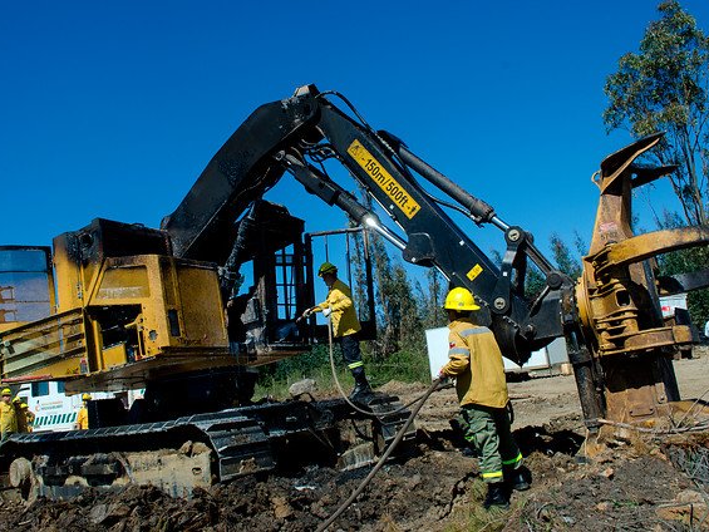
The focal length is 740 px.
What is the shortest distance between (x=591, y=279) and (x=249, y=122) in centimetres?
405

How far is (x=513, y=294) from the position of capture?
22.6ft

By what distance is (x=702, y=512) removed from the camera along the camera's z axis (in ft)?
14.4

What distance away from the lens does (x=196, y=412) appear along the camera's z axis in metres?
8.18

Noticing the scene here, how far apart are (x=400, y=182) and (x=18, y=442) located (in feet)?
18.4

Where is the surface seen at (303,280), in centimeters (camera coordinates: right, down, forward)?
(-61, 17, 879)

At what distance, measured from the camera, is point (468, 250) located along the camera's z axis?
709 cm

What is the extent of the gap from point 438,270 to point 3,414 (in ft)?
33.2

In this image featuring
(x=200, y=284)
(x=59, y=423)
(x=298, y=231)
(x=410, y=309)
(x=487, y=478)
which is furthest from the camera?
(x=410, y=309)

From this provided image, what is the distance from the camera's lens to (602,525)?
4.49m

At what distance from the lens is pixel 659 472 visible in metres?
5.43

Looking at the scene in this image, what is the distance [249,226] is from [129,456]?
2686mm

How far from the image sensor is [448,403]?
1882 cm

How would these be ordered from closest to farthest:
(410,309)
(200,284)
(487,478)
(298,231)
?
(487,478), (200,284), (298,231), (410,309)

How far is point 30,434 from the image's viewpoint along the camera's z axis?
29.4 ft

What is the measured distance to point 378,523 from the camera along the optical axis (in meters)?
6.11

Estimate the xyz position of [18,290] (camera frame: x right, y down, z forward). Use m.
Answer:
(-3.59, 0.26, 8.01)

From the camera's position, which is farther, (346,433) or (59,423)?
(59,423)

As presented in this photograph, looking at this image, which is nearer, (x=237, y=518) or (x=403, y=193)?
(x=237, y=518)

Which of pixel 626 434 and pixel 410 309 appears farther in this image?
pixel 410 309

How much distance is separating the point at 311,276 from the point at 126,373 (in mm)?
2428

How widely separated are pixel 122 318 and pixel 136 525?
2.08 meters

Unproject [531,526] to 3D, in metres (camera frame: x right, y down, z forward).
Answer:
(1.12, 1.65, 4.69)
